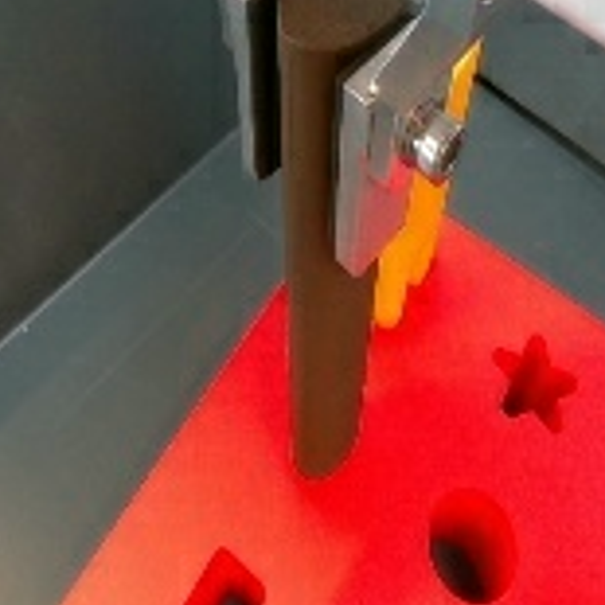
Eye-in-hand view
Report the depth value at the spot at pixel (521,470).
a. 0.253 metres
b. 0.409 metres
a. 0.253 metres
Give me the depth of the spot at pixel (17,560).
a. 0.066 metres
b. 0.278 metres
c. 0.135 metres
b. 0.278 metres
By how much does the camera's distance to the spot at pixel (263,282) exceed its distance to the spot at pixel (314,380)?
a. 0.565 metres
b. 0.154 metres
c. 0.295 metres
b. 0.154 metres
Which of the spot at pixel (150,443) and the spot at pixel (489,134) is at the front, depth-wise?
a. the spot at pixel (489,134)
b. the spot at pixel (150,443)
b. the spot at pixel (150,443)
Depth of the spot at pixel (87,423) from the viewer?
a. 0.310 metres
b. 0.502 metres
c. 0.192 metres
a. 0.310 metres
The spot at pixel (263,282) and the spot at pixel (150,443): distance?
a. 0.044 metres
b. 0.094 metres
b. 0.094 metres
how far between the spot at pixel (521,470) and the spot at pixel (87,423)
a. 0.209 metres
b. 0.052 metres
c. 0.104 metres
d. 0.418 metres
a. 0.209 metres
